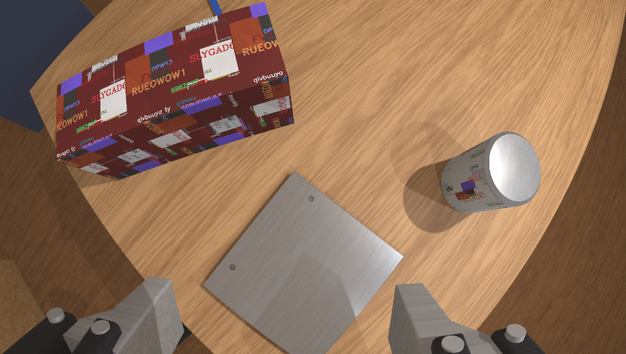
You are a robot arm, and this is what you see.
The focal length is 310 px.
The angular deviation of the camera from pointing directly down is 10 deg.
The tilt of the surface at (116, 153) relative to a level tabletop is 90 deg.
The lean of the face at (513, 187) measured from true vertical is 90 deg.
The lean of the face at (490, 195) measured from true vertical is 1 deg.
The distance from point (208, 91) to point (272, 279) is 20.6 cm.
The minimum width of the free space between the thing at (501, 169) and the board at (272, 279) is 8.6 cm.
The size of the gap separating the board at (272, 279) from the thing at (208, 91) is 5.9 cm.
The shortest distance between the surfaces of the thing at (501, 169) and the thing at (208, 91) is 19.1 cm.
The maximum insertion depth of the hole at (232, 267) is 0.5 cm.
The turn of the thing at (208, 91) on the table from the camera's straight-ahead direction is 68 deg.
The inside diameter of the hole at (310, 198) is 0.7 cm.
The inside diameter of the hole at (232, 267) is 0.7 cm.
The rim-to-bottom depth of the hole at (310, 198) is 0.4 cm.
